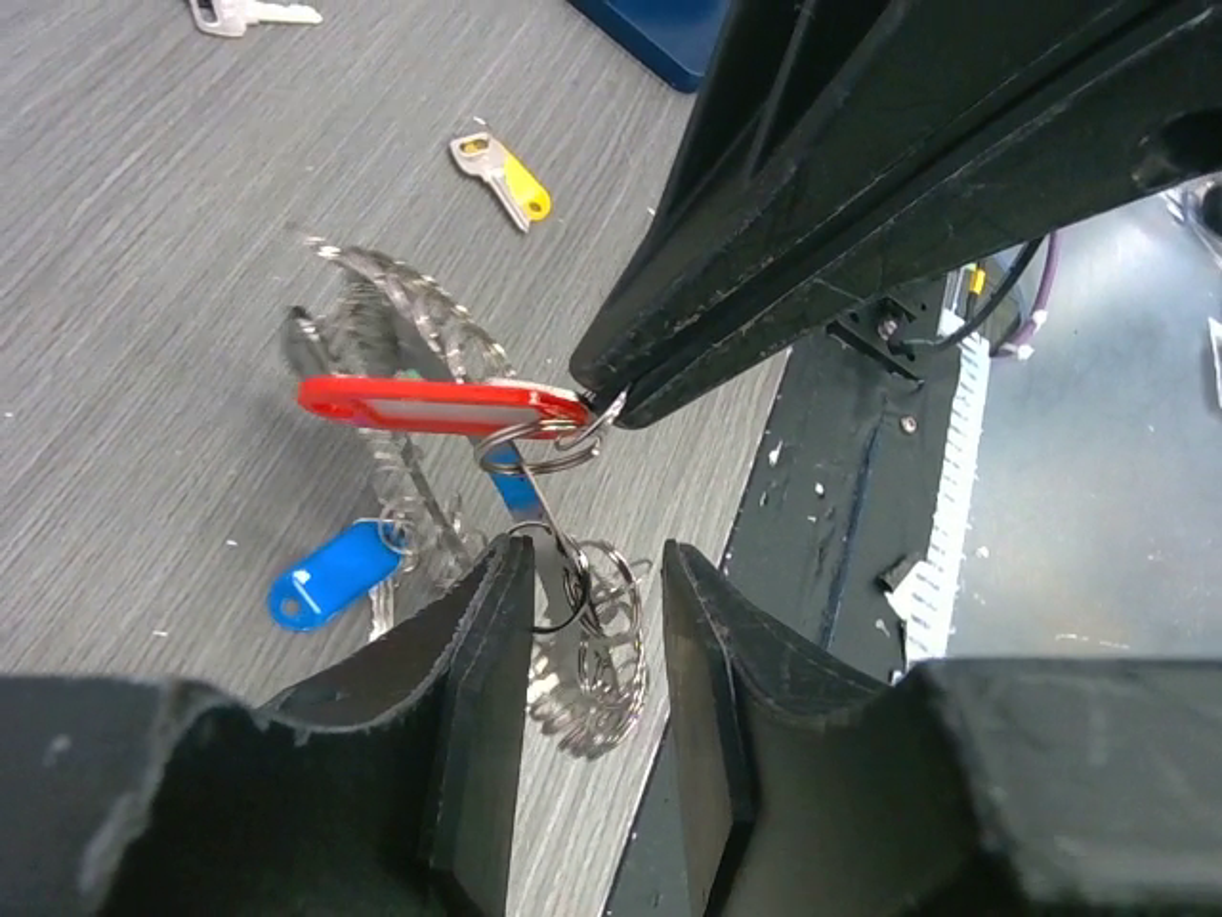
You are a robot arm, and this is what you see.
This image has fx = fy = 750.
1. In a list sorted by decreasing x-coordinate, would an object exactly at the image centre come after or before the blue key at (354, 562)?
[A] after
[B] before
[B] before
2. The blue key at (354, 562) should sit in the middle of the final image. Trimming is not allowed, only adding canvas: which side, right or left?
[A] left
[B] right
[A] left
